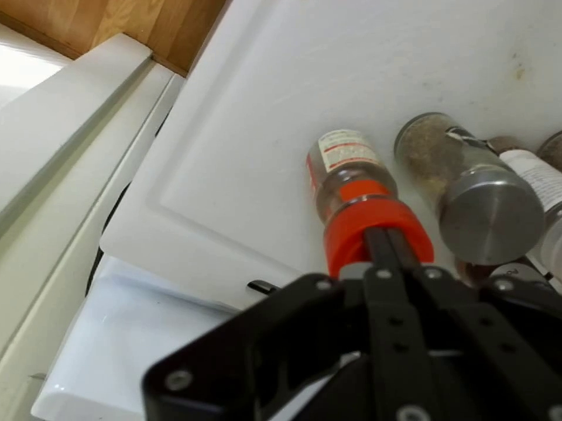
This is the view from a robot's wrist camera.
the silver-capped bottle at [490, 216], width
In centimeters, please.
3.9 cm
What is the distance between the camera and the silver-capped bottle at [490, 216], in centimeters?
18.7 cm
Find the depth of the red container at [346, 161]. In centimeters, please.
21.4 cm
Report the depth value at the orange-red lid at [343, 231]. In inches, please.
6.7 in
